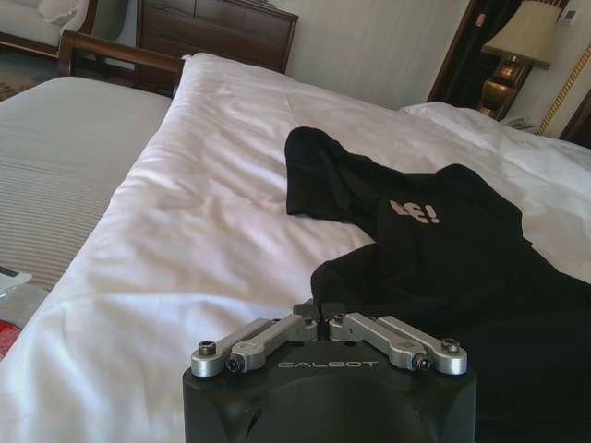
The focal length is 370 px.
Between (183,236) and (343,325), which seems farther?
(183,236)

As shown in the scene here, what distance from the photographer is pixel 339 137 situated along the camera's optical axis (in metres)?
0.944

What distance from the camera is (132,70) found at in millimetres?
3050

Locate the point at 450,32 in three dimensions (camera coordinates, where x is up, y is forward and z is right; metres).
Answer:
(1.820, 3.384, 1.443)

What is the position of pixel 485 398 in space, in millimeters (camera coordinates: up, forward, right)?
(-145, 303, 159)

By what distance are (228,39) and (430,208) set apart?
8.576ft

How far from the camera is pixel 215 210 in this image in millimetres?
468

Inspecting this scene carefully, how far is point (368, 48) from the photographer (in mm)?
3369

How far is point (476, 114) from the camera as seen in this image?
180.3cm

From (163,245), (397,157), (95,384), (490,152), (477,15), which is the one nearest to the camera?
(95,384)

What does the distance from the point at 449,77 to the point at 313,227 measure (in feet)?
11.882

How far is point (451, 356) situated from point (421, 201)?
1.928 ft

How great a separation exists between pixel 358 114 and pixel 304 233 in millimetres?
880

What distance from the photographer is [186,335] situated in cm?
29.5

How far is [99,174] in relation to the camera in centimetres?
80.6

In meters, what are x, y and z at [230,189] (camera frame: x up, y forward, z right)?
(0.054, 0.535, -0.097)

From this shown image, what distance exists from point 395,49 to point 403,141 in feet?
9.113

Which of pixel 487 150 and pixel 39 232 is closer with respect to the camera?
pixel 39 232

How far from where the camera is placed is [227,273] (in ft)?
1.209

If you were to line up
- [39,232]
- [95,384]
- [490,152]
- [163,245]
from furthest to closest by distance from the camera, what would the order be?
[490,152] → [39,232] → [163,245] → [95,384]

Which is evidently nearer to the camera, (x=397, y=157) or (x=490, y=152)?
(x=397, y=157)

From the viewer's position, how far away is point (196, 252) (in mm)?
384
